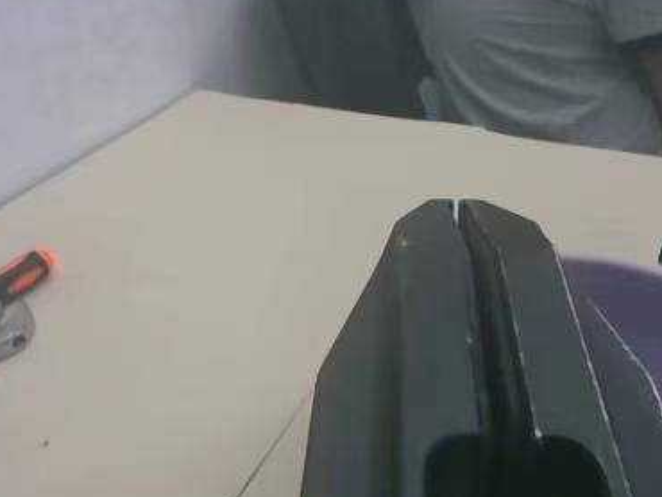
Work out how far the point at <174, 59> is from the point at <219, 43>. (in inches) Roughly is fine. 3
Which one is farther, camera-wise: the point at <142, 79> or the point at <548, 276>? point at <142, 79>
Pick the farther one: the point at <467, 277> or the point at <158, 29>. point at <158, 29>
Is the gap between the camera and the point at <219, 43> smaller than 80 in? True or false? true
